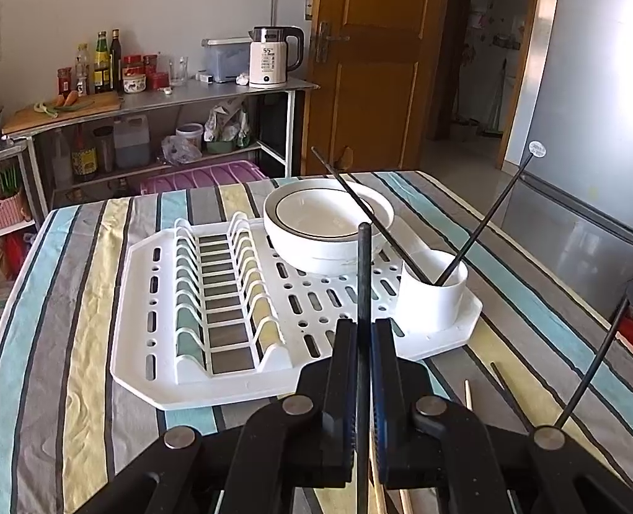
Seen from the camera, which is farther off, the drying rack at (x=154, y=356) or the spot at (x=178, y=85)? spot at (x=178, y=85)
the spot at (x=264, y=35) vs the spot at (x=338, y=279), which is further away spot at (x=264, y=35)
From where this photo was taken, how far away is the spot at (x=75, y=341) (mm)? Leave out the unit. 354
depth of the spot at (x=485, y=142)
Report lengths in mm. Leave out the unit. 3358
